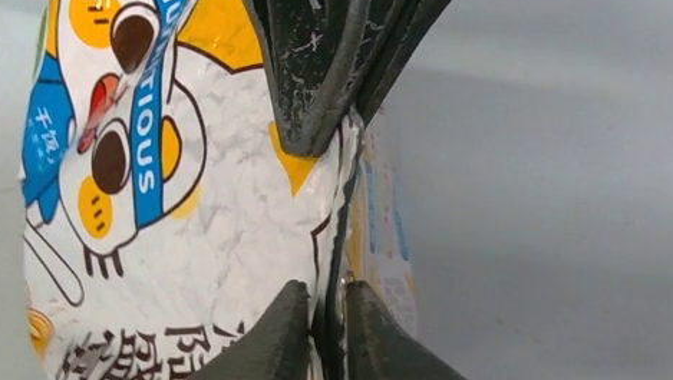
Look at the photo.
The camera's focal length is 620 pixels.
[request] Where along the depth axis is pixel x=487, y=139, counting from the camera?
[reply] 18.1 inches
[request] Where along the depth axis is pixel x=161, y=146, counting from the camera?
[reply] 7.8 inches
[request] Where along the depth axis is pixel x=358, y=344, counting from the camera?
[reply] 4.2 inches
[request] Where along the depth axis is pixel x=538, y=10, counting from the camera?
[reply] 19.7 inches
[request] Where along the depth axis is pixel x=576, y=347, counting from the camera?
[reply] 17.1 inches
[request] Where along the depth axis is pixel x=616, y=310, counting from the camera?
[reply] 17.7 inches
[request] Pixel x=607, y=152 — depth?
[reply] 19.0 inches
